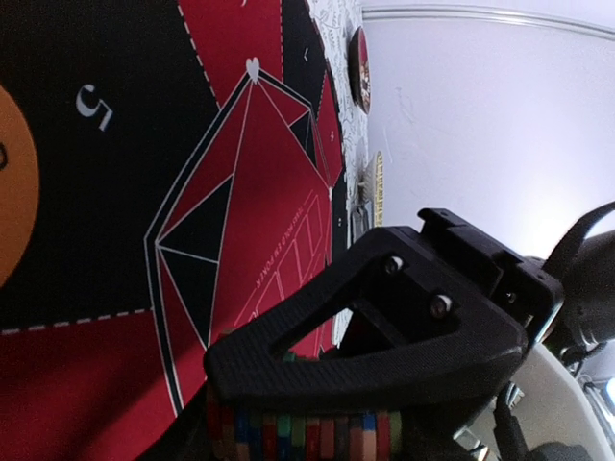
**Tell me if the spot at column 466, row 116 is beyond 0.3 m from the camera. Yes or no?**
yes

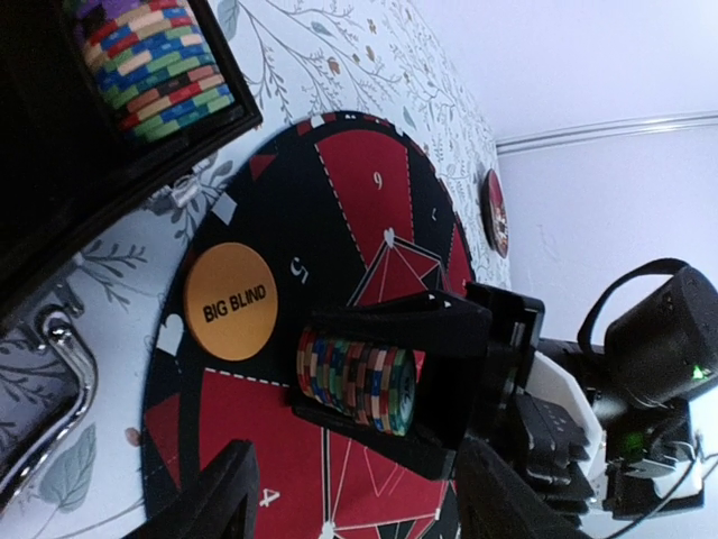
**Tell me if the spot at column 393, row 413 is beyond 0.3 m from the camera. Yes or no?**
no

